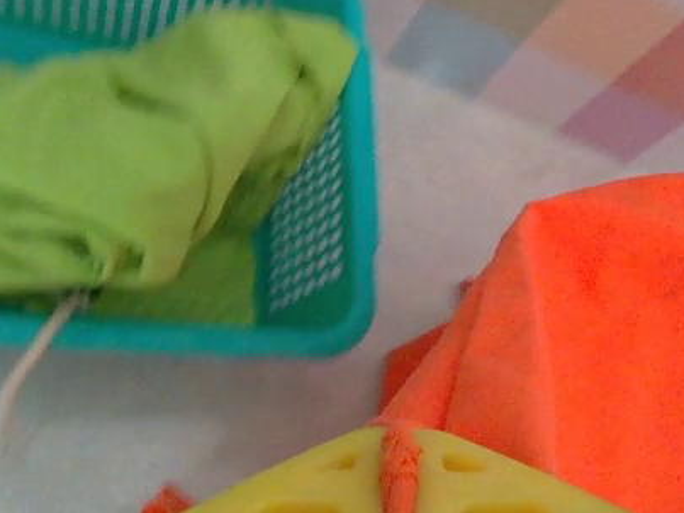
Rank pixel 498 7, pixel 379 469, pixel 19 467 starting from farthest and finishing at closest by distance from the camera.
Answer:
pixel 498 7, pixel 19 467, pixel 379 469

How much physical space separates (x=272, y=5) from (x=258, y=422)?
0.878 feet

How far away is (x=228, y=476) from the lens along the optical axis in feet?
1.303

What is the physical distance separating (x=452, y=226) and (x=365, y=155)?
0.159 metres

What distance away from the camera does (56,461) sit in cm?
37.0

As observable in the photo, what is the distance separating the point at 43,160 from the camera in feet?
0.785

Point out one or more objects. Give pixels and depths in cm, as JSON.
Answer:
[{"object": "teal basket", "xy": [119, 335], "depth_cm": 29.9}, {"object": "lime green shorts", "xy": [85, 182], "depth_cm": 23.8}]

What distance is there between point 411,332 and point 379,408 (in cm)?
6.0

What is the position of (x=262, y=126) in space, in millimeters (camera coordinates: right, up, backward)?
(-36, 60, -307)

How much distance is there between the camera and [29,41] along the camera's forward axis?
1.449 ft

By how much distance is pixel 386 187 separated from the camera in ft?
1.675

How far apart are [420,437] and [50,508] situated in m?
0.333

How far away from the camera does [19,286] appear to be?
0.262 meters

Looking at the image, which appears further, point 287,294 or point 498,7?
point 498,7

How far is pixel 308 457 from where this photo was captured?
0.272 ft

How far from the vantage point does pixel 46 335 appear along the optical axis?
28.5cm

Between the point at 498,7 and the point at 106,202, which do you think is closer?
the point at 106,202

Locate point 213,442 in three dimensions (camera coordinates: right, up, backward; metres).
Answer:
(-0.074, -0.107, -0.400)
